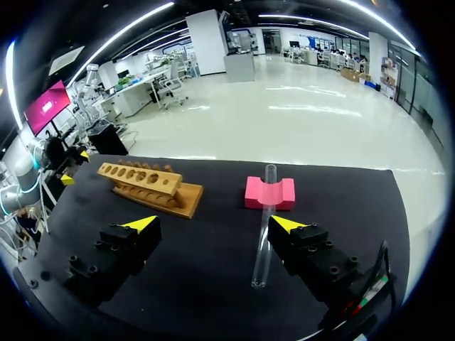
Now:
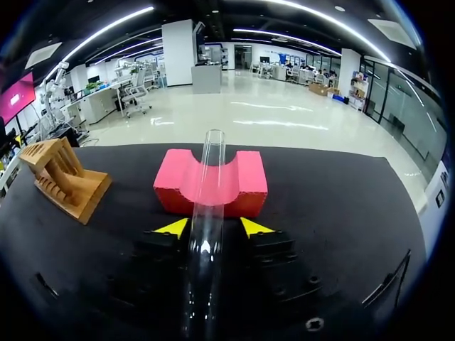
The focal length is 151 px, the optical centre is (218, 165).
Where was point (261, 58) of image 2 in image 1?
[291, 43]
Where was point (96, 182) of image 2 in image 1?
[194, 191]
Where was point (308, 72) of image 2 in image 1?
[339, 57]
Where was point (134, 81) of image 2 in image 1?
[166, 73]
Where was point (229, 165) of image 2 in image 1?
[278, 184]
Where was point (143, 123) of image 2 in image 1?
[182, 114]
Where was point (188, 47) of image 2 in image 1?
[216, 37]
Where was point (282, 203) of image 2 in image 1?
[303, 203]
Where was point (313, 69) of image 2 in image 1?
[344, 53]
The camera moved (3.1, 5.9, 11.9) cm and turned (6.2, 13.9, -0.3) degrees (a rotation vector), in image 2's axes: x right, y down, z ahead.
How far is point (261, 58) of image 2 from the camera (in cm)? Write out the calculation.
Match in image 1: (291, 43)
Lens distortion: too large to triangulate
Depth by eye ≈ 493.3 cm
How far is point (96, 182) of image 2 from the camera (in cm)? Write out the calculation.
Match in image 1: (194, 191)
Lens distortion: too large to triangulate
Depth by eye ≈ 13.1 cm
